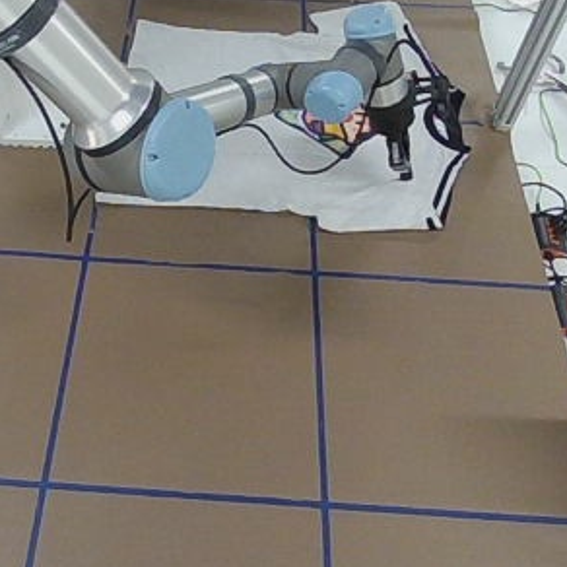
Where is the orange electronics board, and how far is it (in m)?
(554, 235), 1.380 m
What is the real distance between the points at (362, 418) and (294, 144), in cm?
57.8
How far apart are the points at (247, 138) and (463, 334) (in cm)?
55.3
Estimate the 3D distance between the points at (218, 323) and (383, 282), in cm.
29.8
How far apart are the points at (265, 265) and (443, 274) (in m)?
0.308
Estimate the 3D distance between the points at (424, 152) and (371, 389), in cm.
54.8
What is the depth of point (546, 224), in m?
1.386
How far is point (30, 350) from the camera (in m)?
1.153
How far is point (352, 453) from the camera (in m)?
1.055
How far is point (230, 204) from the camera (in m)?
1.329
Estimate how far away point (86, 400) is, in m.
1.101
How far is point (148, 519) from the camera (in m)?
0.995
